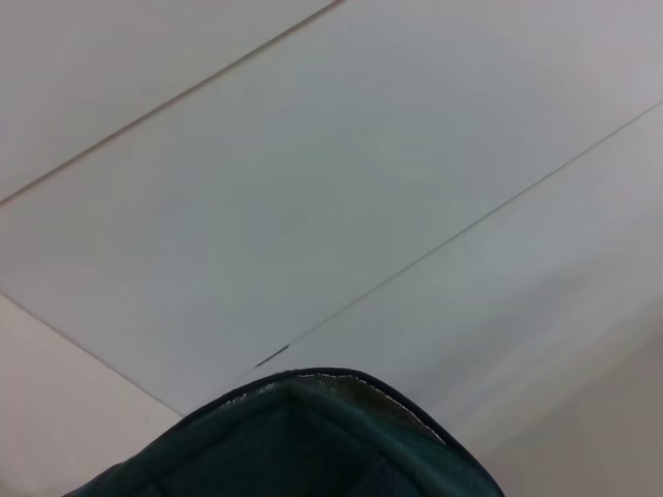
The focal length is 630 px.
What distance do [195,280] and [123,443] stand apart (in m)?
0.15

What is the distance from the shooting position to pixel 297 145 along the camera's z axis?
51.3 cm

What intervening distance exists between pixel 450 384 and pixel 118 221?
2.587 ft

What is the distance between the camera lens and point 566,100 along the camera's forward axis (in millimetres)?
648

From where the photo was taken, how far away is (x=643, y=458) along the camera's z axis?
152.8 cm

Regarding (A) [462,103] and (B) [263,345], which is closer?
(A) [462,103]

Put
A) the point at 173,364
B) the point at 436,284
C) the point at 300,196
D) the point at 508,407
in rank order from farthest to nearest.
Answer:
the point at 508,407
the point at 436,284
the point at 173,364
the point at 300,196

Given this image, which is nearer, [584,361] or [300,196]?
[300,196]

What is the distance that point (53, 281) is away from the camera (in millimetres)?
494

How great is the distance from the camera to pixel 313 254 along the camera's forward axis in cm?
63.4

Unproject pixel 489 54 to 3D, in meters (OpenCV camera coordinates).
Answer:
(0.140, -0.169, 0.543)

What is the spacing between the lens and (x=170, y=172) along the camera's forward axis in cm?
47.1

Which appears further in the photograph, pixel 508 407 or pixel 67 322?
pixel 508 407

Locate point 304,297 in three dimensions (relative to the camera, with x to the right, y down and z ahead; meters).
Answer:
(-0.023, 0.050, 0.684)

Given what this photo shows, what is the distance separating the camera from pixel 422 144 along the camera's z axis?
0.59m

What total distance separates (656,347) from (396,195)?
1251 millimetres

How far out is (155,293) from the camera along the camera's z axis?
0.56 m

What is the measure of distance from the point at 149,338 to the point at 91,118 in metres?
0.26

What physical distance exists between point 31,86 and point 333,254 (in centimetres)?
34.5

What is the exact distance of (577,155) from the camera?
0.74 meters

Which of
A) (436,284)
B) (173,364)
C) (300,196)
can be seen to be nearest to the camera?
(300,196)

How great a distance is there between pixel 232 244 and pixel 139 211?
10.2 cm

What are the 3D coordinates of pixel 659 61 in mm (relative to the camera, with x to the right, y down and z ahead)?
(355, -202, 677)
